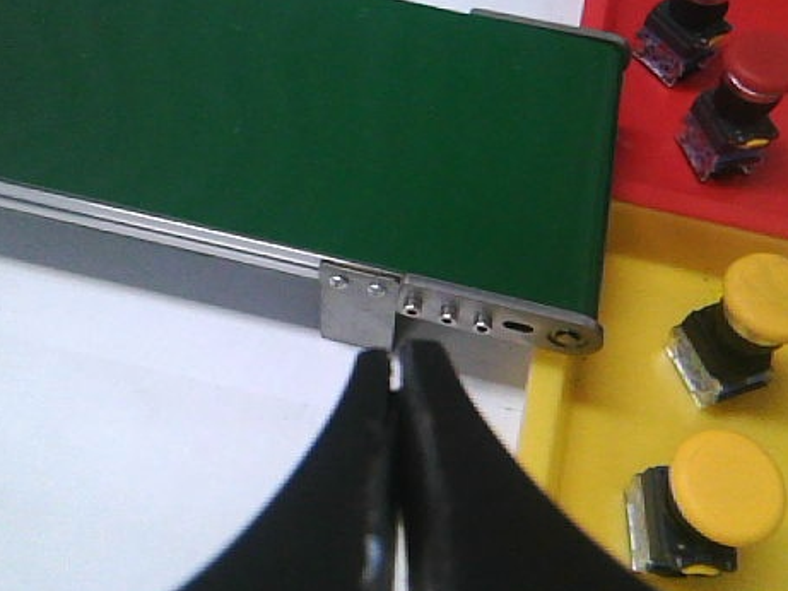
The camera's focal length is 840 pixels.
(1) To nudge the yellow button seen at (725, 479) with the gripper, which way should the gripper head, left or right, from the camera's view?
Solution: Right
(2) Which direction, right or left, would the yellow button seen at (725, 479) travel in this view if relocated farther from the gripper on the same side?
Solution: Right
